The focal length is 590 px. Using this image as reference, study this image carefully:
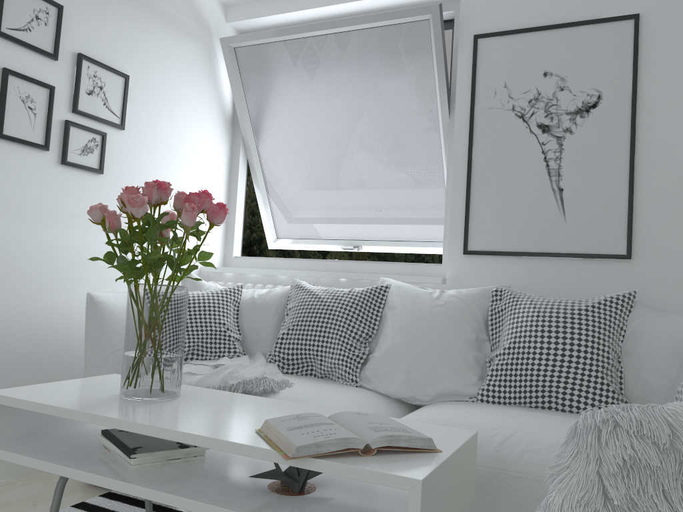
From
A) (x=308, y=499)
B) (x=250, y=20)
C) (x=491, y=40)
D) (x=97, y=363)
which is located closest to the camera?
(x=308, y=499)

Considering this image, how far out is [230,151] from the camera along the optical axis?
3.62m

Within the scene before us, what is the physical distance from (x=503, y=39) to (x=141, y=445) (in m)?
2.38

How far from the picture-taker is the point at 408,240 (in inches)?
138

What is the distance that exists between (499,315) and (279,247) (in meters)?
1.88

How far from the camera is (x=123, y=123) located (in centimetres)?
283

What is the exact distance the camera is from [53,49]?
8.13 feet

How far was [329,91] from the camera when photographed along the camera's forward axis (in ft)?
10.8

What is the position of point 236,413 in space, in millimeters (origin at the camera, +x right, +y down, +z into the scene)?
(-264, 395, 1488)

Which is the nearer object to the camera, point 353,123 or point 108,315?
point 108,315

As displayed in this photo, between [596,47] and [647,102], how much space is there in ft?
1.11

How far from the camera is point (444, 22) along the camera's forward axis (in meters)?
3.22

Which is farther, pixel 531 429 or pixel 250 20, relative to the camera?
pixel 250 20

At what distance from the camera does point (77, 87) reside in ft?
8.49

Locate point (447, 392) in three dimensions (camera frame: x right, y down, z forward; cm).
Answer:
(39, 51, 220)

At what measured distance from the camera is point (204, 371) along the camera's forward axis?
2.33 metres

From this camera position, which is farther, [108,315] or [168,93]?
[168,93]

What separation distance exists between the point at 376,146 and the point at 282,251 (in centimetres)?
518

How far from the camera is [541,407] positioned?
2.06 meters

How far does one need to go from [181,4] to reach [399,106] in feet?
4.25

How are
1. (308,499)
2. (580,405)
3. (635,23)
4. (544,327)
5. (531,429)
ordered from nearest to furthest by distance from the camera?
(308,499) < (531,429) < (580,405) < (544,327) < (635,23)

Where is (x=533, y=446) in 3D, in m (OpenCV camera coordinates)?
(0.55, 0.54, 1.69)

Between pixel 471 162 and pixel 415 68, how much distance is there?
606 mm
